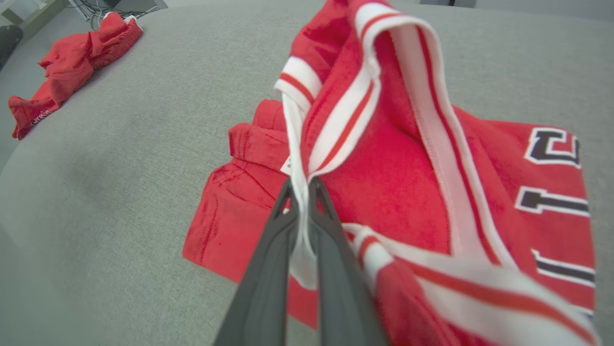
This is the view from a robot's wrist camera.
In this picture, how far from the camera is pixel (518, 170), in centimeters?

Roughly 15.1 cm.

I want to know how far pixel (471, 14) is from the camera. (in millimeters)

Roughly 251 mm.

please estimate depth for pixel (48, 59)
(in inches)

Roughly 14.6 in.

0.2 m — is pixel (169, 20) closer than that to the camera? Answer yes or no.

No.

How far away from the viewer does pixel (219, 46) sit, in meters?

Roughly 0.321 m.

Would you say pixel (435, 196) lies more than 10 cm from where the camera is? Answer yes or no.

Yes.

